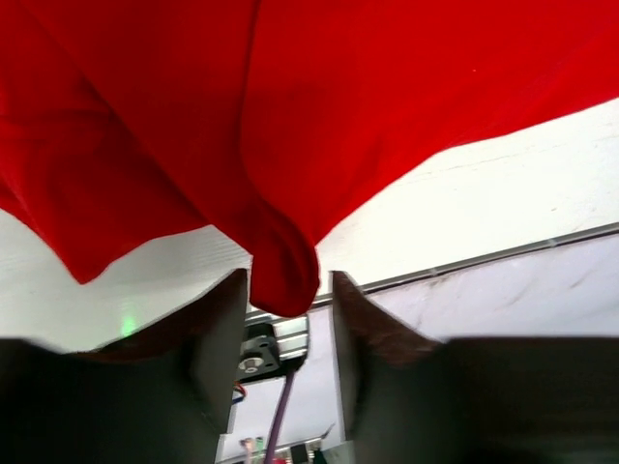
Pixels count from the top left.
Depth-wise, which is further back, the red t-shirt at [283, 275] or the surface at [205, 32]?
=> red t-shirt at [283, 275]
Estimate, in the real 3D scene, the distance from the surface at [205, 32] to the red t-shirt at [283, 275]. (in centimeters) Leave out the unit.
=> 8.0
Tell me how far it is between the surface at [481, 282] and the surface at [533, 33]. (in centimeters) Leave out the unit.
=> 20.6
Using depth, how far is the surface at [226, 173] from the surface at [117, 431]? (in centimeters) Leave out the unit.
=> 8.9
